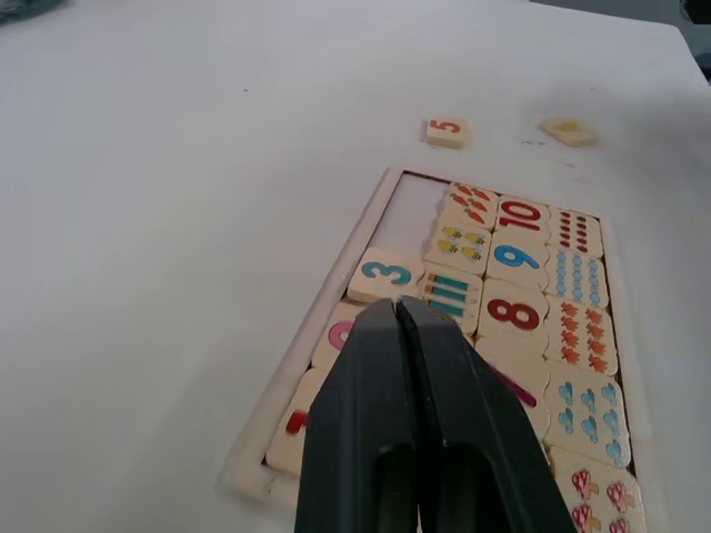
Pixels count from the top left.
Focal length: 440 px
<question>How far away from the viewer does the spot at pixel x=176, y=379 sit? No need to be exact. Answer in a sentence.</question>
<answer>From where the picture was taken, the spot at pixel x=176, y=379 is about 15 cm away.</answer>
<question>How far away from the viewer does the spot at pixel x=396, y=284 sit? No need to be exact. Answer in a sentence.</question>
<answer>From where the picture was taken, the spot at pixel x=396, y=284 is about 19 cm away.</answer>
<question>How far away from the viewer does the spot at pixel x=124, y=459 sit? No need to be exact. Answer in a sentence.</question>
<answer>From where the picture was taken, the spot at pixel x=124, y=459 is about 13 cm away.</answer>
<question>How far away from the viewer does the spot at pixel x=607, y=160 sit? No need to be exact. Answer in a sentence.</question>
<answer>From where the picture was taken, the spot at pixel x=607, y=160 is about 30 cm away.</answer>
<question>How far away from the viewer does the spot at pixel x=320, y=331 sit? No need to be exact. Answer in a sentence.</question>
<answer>From where the picture was taken, the spot at pixel x=320, y=331 is about 17 cm away.</answer>
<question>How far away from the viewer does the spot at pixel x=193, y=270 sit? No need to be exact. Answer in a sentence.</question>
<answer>From where the picture was taken, the spot at pixel x=193, y=270 is about 19 cm away.</answer>
